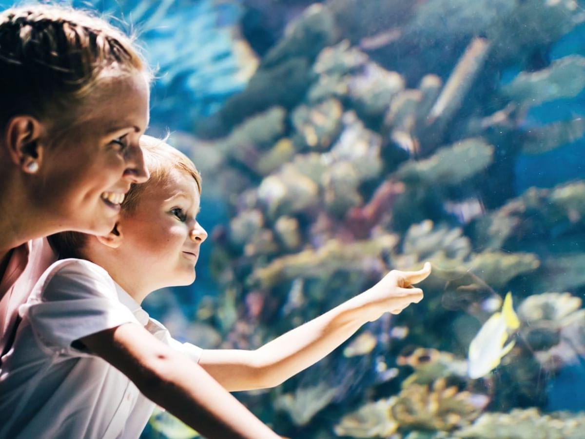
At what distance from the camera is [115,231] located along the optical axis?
79cm

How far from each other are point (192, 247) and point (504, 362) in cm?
162

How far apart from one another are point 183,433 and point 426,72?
6.50 ft

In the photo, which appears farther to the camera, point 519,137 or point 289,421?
point 289,421

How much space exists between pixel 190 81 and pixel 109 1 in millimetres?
735

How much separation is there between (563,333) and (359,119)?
1258mm

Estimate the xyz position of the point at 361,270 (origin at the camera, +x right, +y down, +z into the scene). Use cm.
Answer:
(31, 23, 252)

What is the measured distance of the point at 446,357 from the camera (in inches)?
89.2

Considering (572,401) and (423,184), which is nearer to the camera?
(572,401)

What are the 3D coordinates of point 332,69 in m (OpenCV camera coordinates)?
(0.20, -0.73, 2.77)

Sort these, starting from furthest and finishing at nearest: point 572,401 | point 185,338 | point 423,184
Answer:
point 185,338 → point 423,184 → point 572,401

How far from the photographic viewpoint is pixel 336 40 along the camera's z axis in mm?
2721

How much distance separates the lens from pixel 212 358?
88 cm

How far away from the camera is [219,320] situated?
110 inches

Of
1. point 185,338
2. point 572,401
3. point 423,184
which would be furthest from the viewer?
point 185,338

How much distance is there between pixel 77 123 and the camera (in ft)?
1.88

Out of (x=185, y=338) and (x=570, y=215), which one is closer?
(x=570, y=215)

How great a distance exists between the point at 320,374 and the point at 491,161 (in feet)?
3.76

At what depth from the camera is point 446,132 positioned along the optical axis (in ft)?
7.67

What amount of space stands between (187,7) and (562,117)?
6.73 ft

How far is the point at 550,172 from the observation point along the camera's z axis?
6.91 ft

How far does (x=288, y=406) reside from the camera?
2541 mm

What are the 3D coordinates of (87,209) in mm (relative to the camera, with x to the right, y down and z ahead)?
(-212, -10, 589)
